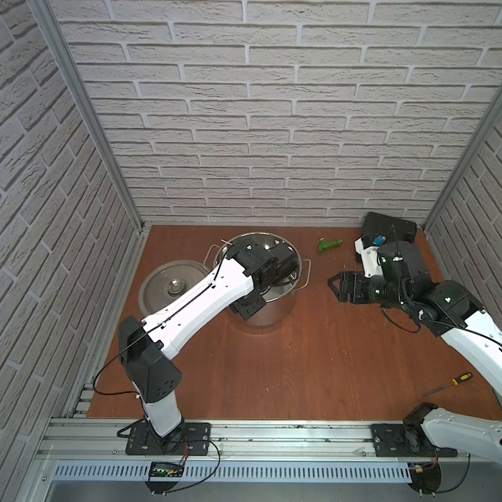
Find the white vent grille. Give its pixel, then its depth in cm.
(136, 472), 71.4 cm
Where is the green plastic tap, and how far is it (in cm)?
(323, 244), 115.5 cm
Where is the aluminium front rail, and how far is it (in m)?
(236, 441), 0.772 m
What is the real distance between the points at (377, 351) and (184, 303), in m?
0.67
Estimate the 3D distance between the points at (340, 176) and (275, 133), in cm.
28.6
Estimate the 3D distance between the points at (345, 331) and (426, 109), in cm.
71.4
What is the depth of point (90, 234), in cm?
94.1
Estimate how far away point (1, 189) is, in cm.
61.4
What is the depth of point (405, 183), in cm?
111.8
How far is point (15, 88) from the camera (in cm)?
64.7
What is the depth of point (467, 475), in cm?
70.9
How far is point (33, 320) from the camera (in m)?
0.71
